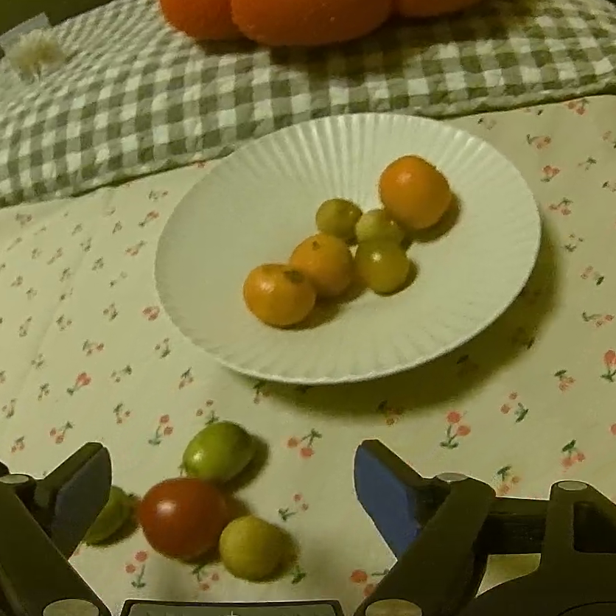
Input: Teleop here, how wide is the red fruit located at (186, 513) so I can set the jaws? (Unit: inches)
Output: 1.4 inches.
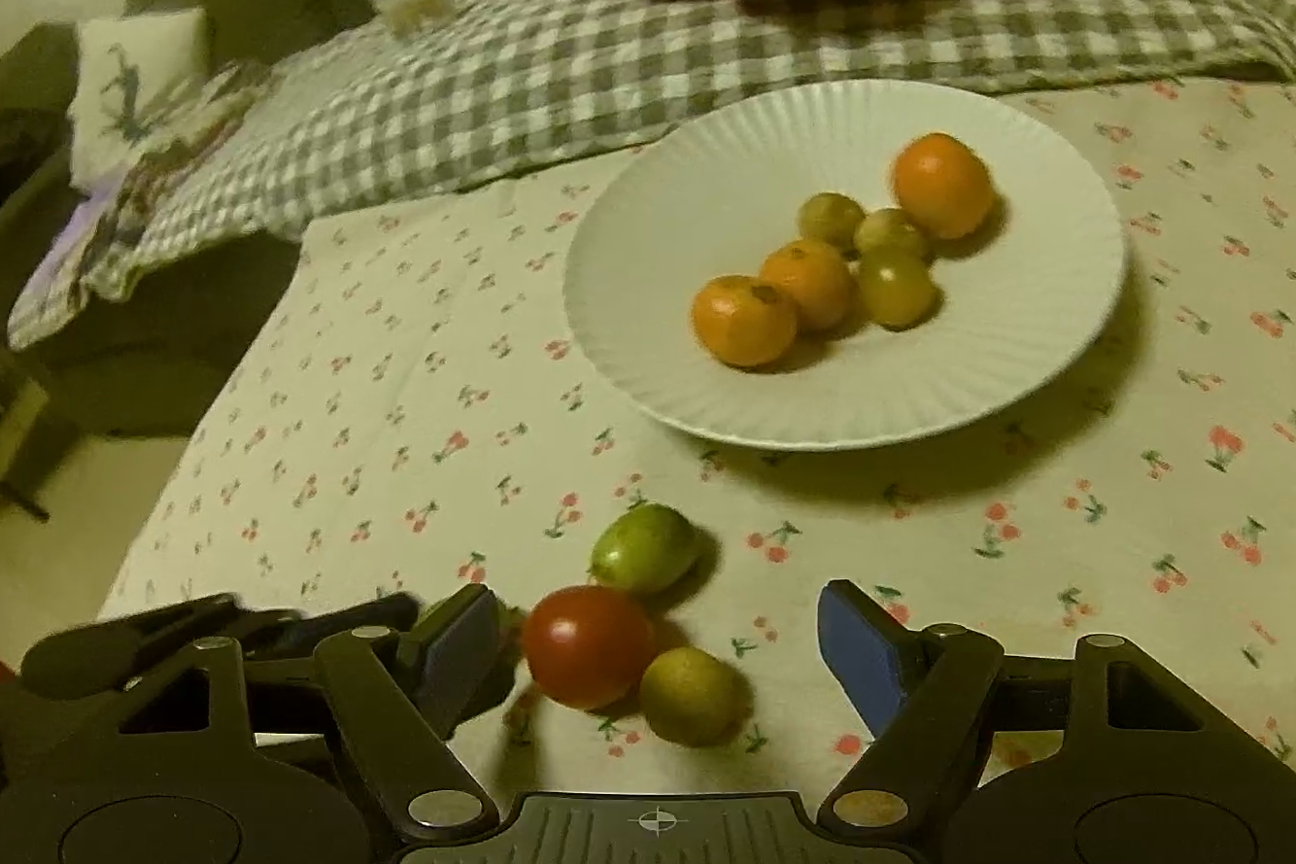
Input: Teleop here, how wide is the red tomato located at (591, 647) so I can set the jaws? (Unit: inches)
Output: 1.4 inches.
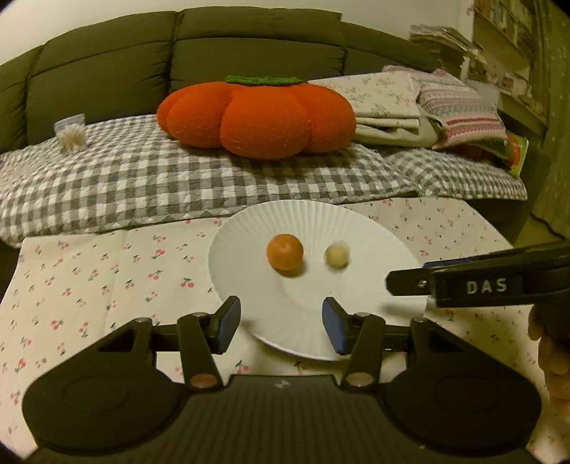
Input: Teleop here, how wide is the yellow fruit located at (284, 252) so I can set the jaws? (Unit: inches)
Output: 1.4 inches.
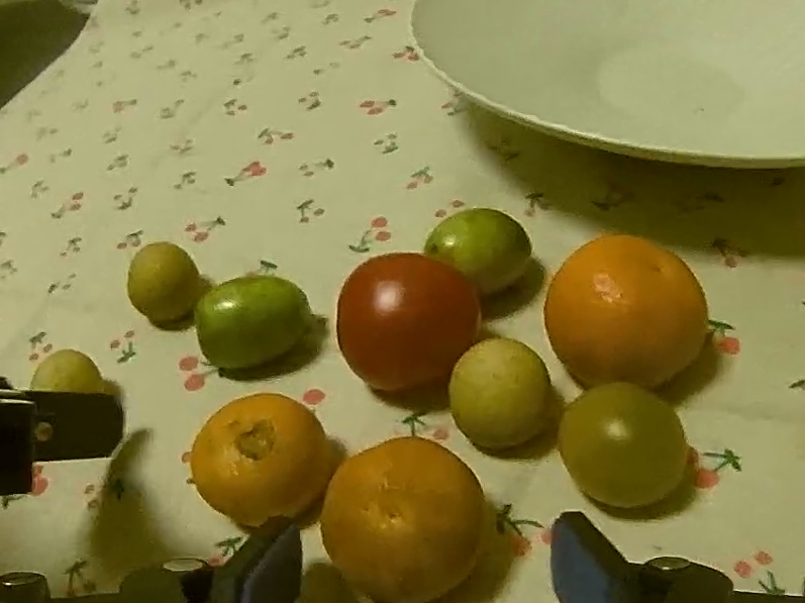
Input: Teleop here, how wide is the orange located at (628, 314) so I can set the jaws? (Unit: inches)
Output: 1.6 inches.
